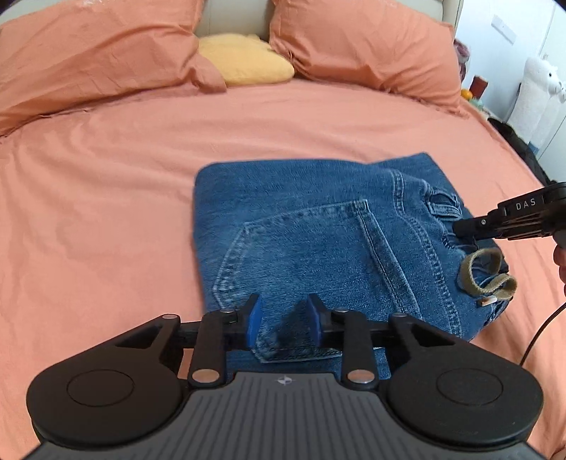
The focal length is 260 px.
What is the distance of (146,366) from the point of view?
0.059 meters

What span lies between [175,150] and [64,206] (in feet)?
0.528

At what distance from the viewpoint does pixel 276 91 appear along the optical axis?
17.99 inches

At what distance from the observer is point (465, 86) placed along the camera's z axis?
96.8 cm

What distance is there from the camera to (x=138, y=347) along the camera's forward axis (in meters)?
0.076

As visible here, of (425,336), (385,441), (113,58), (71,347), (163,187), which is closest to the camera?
(385,441)

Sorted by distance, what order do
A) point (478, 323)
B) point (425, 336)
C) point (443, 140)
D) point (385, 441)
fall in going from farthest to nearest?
point (443, 140)
point (478, 323)
point (425, 336)
point (385, 441)

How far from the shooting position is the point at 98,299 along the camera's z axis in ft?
0.600

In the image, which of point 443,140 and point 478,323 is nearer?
point 478,323

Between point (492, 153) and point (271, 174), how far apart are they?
67.8cm

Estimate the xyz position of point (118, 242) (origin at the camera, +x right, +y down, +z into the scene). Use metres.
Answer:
(-0.162, 0.004, 0.219)

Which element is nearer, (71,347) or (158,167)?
(71,347)

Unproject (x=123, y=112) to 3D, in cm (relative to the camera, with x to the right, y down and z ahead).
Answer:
(-28.4, -22.0, 36.0)

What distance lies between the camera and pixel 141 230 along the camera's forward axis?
0.231 metres

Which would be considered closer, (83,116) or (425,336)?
(425,336)

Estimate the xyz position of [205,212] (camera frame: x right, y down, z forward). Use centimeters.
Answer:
(-7.5, -2.4, 23.7)

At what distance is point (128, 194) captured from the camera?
0.255 m

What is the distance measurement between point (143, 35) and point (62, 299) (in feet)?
1.522

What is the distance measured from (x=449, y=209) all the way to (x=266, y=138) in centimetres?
25.4

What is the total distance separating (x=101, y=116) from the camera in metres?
0.350

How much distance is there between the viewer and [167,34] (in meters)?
0.352

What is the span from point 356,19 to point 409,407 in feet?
2.356
